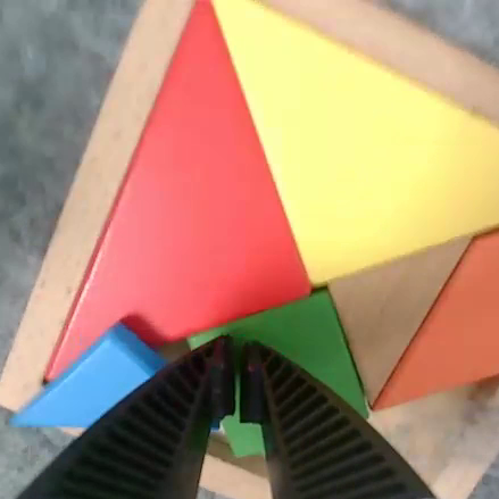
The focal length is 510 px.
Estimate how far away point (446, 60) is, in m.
0.109
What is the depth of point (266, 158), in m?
0.113
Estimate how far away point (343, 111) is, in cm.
11.1
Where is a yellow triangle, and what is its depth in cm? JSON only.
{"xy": [389, 171], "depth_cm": 11.4}
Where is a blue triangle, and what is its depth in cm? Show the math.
Pixel: (118, 363)
Edges: (50, 425), (142, 342)
Size in the image = √((142 - 50)² + (425 - 342)²) = 124 px
Actual size ≈ 3.1 cm
Depth = focal length · actual size / size in the image = 510 · 3.1 / 124 = 12.8 cm
